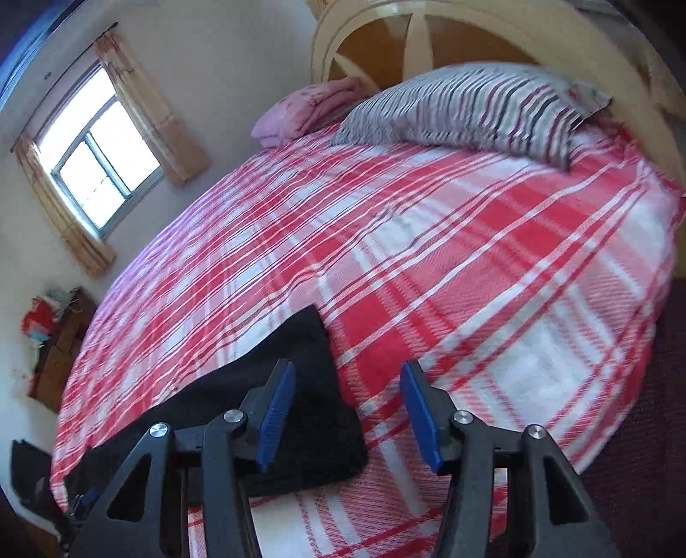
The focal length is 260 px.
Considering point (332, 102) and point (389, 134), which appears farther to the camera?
point (332, 102)

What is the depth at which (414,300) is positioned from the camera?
162 mm

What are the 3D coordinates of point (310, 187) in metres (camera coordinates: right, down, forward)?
(-0.065, -0.206, 0.476)

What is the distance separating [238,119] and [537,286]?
89.39 inches

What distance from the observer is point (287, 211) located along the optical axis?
45.2cm

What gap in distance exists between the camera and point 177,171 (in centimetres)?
161.0

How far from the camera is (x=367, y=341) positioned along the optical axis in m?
0.160

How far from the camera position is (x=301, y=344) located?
0.187 metres

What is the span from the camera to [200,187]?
1.847 metres

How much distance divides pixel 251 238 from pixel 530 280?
0.442 m

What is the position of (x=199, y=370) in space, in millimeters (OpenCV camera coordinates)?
(-156, 82, 243)

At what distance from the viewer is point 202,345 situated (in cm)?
29.3

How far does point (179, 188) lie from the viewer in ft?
5.834

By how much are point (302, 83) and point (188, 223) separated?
1.649m

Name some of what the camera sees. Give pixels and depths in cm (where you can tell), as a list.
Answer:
- folded pink blanket [309,107]: 82.4 cm
- pants [301,387]
- striped pillow [471,107]: 27.2 cm

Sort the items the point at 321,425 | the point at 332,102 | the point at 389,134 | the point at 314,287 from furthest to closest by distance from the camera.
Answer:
the point at 332,102
the point at 389,134
the point at 314,287
the point at 321,425

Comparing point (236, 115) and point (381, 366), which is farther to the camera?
point (236, 115)

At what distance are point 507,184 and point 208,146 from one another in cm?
222.2
